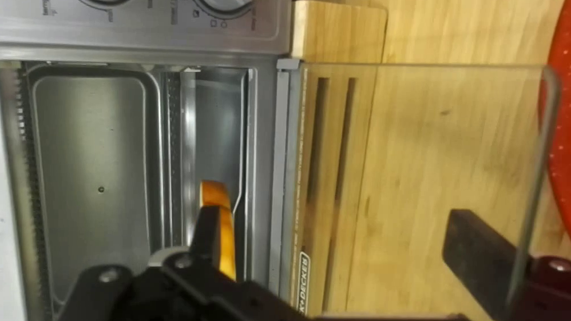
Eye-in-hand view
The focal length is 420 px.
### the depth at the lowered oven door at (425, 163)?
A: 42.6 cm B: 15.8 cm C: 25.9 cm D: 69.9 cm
C

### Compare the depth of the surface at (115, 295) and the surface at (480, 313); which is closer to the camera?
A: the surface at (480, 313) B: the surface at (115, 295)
B

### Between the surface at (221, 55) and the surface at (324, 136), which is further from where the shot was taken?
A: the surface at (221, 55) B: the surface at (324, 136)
B

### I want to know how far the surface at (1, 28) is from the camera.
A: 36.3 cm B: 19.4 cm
B

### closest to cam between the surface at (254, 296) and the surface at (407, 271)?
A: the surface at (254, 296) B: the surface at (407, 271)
A

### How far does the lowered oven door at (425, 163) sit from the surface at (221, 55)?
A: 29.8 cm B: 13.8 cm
B

